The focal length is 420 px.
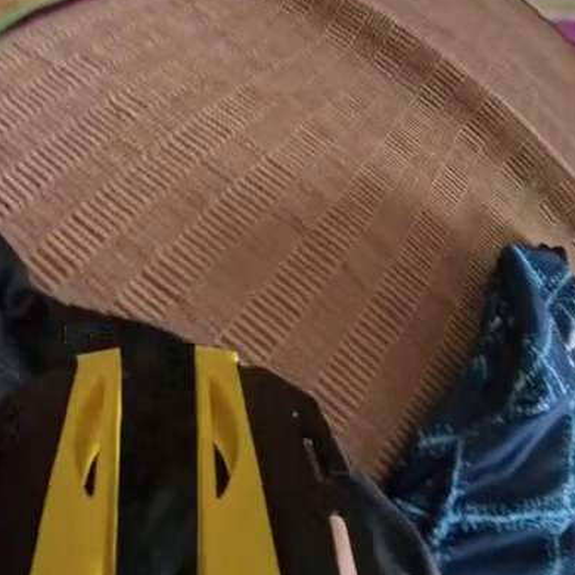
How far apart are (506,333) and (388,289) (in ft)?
0.315

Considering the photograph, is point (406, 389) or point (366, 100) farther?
point (366, 100)

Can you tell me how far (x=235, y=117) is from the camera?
364mm

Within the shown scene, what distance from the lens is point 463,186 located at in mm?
442

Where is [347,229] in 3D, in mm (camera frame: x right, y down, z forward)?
(49, -48, 350)

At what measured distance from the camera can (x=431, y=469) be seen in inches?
9.87

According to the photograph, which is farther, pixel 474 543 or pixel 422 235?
pixel 422 235

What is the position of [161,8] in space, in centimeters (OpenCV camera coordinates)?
(-11.9, -32.2, 41.6)

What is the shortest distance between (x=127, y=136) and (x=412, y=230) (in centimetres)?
25.3

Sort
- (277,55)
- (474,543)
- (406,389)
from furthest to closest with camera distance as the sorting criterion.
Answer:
(277,55)
(406,389)
(474,543)

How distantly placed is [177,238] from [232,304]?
61mm

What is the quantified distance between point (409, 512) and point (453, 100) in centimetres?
45.2

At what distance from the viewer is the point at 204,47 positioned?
400 mm

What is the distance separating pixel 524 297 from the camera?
309 millimetres

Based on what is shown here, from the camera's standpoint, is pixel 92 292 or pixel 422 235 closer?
pixel 92 292

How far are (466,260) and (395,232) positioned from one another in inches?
3.14

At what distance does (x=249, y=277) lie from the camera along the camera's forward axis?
0.295 metres

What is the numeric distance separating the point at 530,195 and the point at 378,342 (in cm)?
33.4

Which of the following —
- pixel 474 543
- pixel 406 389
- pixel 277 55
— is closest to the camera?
pixel 474 543

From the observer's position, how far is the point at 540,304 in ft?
1.002

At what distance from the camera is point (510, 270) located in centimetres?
33.7

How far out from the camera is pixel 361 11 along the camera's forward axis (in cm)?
46.8

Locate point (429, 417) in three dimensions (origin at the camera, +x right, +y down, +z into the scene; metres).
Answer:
(0.101, 0.085, 0.281)
